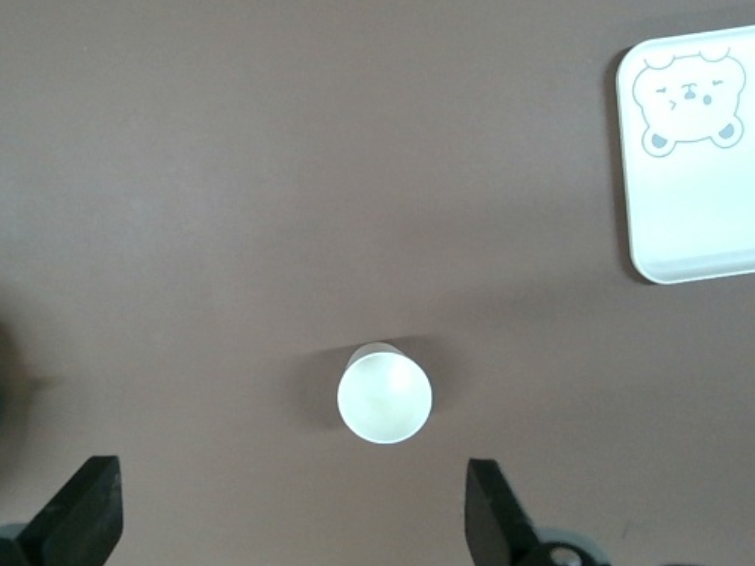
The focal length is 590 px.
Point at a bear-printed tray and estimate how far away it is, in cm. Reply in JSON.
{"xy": [713, 103], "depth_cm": 53.1}
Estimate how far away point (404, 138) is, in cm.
53.8
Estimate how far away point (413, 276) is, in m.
0.551
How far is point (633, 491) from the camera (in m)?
0.570
